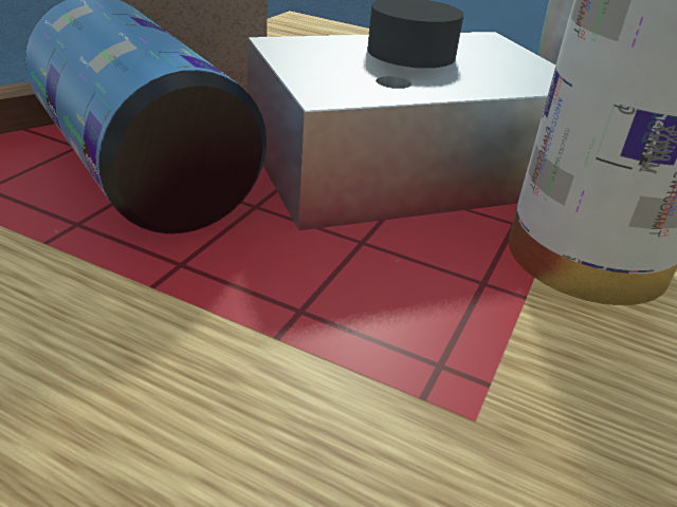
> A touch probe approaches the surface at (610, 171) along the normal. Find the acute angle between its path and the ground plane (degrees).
0
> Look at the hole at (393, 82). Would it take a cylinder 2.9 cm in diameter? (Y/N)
N
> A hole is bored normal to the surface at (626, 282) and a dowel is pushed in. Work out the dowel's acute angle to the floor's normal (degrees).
90
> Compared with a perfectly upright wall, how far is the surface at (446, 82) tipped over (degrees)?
90
